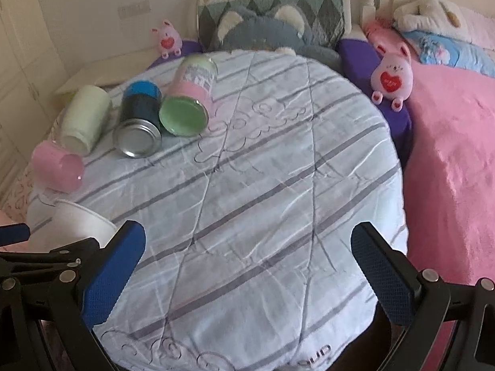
To stop the pink cup seen at (x=59, y=169) from being pushed sideways into the dark can seen at (x=136, y=133), which side of the pink cup seen at (x=59, y=169) should a stopper go on, right or left, as the camera sees it?
Answer: right
To drag a cursor across this photo from the dark can seen at (x=136, y=133) to the pink cup seen at (x=59, y=169), which way would you move the mouse, right or left?
Answer: left
If a depth cutoff kept only the closer of the white paper cup seen at (x=72, y=223) and the dark can seen at (x=136, y=133), would the white paper cup seen at (x=72, y=223) be kept?
Answer: yes
If the image were mistakenly rotated 180 degrees, which side of centre would the white paper cup seen at (x=72, y=223) land on, left or right?
Answer: right
If a grayscale depth render shows close things white and distant things black, which would be whiter, the dark can seen at (x=136, y=133) or the white paper cup seen at (x=72, y=223)?
Answer: the white paper cup
Suppose the frame gets spun around a half turn. Would the pink-green can seen at (x=185, y=106) then be to the right or left of the white paper cup seen at (x=72, y=223)?
Answer: left
